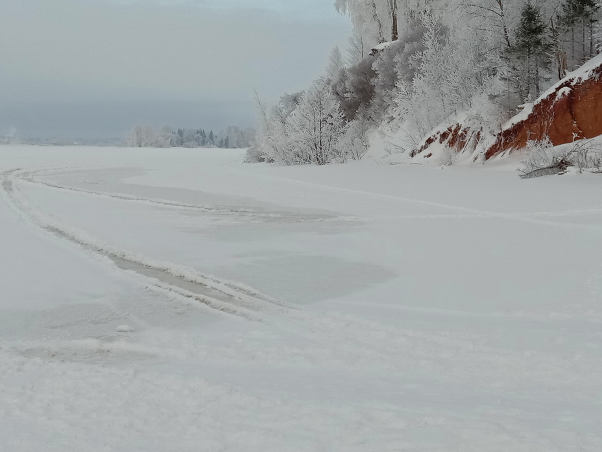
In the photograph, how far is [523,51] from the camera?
97.6 feet

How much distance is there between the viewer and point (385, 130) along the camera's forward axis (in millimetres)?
40570

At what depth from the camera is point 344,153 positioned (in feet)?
133

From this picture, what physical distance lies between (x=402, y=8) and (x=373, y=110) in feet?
23.5

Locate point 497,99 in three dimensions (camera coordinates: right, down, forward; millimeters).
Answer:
(8509, -5460, 30418)

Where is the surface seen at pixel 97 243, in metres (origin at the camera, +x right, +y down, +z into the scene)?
(-3.44, 0.24, 12.75)

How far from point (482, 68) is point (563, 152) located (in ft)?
31.1

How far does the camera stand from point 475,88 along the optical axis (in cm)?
3292

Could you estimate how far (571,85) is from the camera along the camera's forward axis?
84.8 feet

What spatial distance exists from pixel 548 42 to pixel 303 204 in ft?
53.0

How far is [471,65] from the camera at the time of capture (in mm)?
32549

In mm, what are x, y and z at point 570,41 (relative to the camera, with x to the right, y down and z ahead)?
(11784, -8049, 30350)

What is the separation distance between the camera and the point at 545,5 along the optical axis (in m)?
29.6

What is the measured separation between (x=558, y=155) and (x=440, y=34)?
14.4 meters

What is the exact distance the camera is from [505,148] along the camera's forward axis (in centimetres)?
2849

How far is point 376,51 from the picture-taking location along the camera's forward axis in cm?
4389
